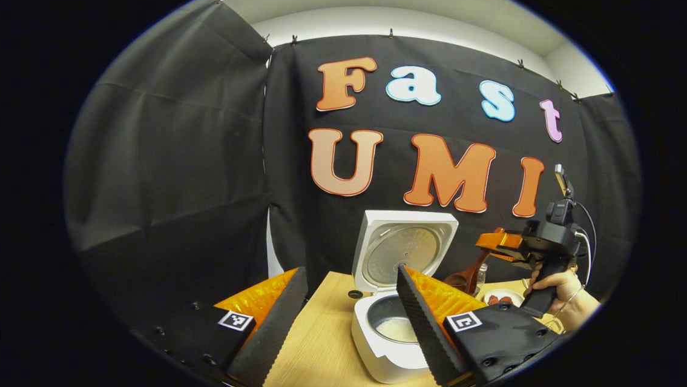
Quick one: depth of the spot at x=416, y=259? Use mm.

Roughly 413mm from the viewpoint.

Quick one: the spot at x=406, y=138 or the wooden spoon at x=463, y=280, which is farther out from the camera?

The spot at x=406, y=138 sits farther back.

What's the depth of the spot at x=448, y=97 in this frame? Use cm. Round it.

Estimated at 62cm.

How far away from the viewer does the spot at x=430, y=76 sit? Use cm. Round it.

Estimated at 63cm.

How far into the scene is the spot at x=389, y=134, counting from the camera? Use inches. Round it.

28in from the camera.

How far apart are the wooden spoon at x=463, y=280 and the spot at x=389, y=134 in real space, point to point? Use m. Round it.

Roughly 0.62m.

